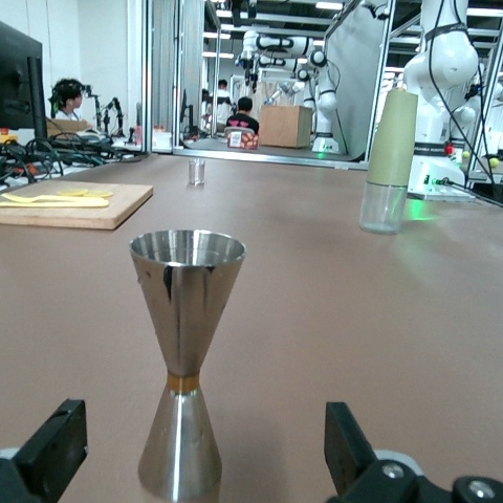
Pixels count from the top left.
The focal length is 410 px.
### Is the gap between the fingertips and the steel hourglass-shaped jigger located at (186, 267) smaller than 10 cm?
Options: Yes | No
Yes

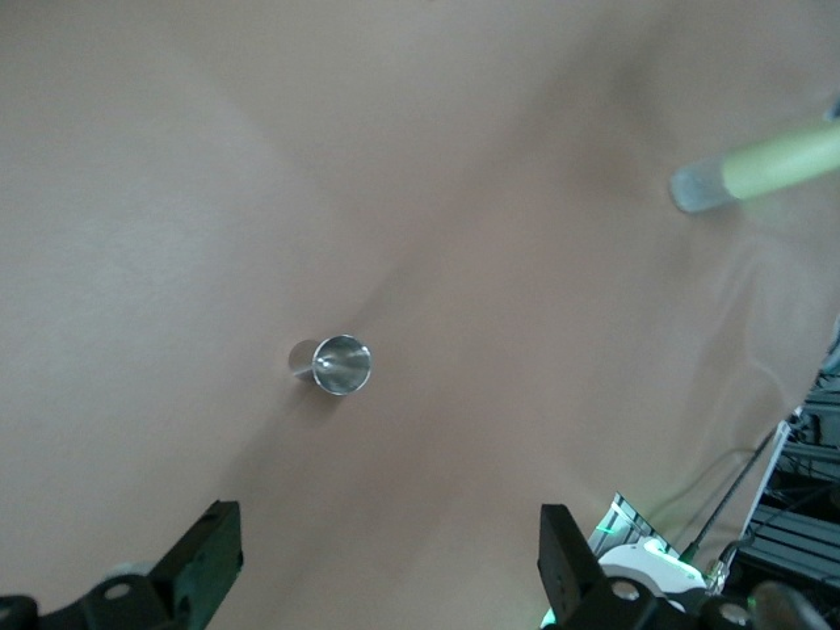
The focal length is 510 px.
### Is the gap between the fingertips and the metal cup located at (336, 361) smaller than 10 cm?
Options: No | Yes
No

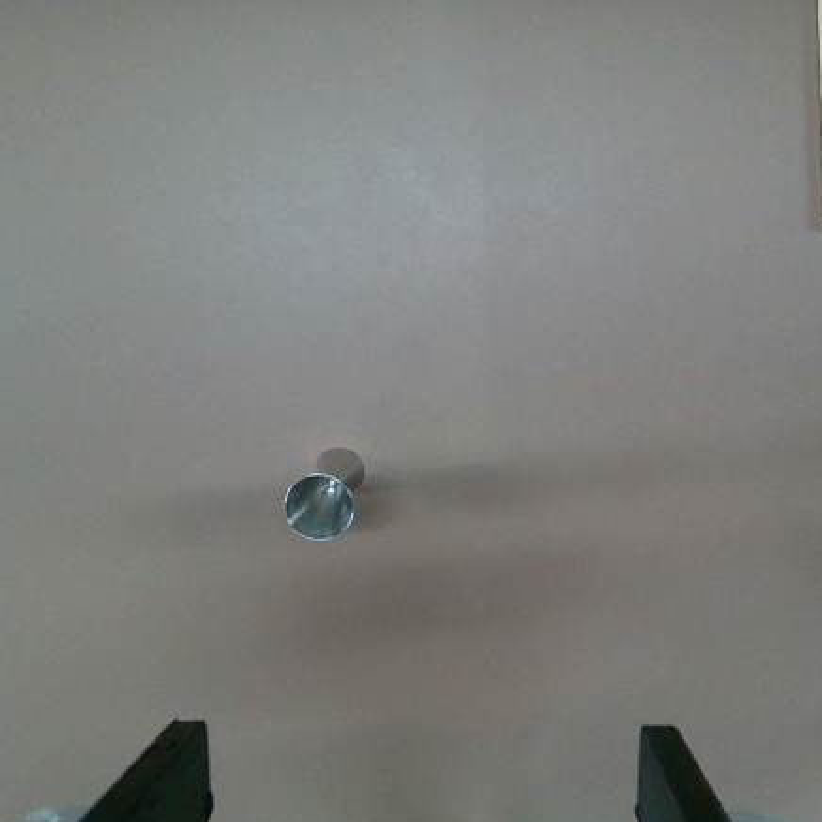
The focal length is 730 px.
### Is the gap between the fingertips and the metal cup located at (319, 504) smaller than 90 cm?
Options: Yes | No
Yes

